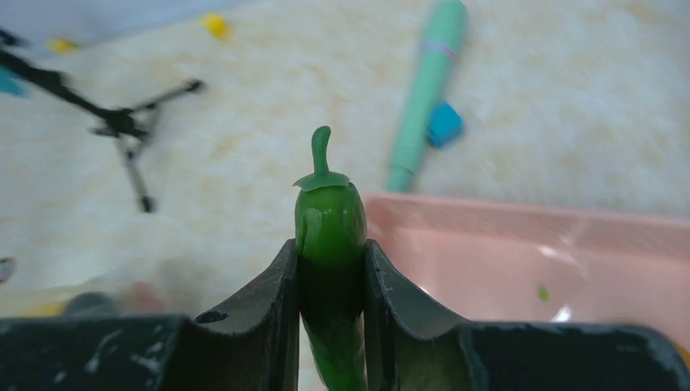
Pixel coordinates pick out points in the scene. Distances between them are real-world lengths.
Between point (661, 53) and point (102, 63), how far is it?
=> 77.9cm.
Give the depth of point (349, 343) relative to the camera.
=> 12.9cm.
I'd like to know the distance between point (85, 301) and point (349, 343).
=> 26.7cm.
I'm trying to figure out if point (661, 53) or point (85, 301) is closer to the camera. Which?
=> Point (85, 301).
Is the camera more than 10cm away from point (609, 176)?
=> Yes.
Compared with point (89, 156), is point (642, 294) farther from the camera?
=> No.
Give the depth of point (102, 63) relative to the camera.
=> 60.3cm.
